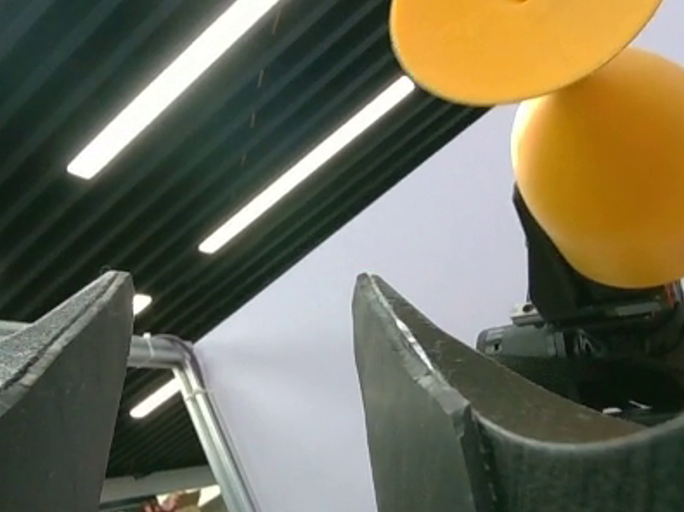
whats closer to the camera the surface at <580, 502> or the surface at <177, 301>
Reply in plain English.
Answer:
Weighing the surface at <580, 502> against the surface at <177, 301> for camera distance, the nearer is the surface at <580, 502>.
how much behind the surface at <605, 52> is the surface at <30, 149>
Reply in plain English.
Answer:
The camera's distance to the surface at <30, 149> is greater than its distance to the surface at <605, 52> by 185 centimeters.
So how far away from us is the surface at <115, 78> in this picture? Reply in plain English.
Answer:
From the viewpoint of this photo, the surface at <115, 78> is 201 centimeters away.
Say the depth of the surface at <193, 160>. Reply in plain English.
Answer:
From the viewpoint of this photo, the surface at <193, 160> is 248 centimeters away.
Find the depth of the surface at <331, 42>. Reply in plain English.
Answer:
From the lens, the surface at <331, 42> is about 231 centimeters away.
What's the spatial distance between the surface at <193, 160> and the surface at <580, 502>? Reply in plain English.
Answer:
The surface at <580, 502> lies at a distance from the surface at <193, 160> of about 253 centimeters.
